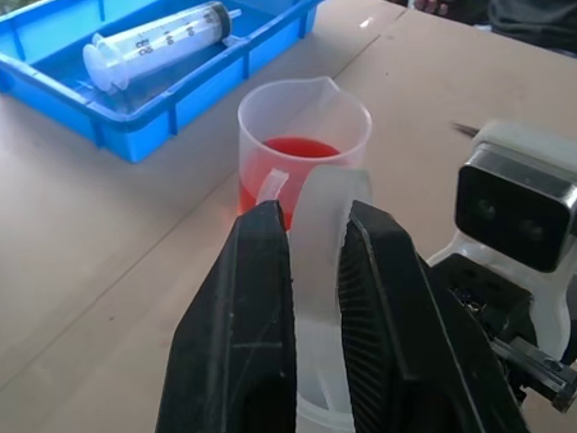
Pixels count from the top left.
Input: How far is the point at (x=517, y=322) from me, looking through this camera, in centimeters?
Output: approximately 19.2 cm
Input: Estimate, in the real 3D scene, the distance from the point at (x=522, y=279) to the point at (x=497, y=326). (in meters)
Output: approximately 0.028 m
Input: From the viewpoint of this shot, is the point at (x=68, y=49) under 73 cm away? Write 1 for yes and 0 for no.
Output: 1
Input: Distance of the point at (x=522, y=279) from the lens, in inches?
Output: approximately 8.0 in
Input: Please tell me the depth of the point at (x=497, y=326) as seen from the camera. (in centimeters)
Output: approximately 18.6 cm
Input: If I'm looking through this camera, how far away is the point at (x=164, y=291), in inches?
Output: approximately 13.4 in
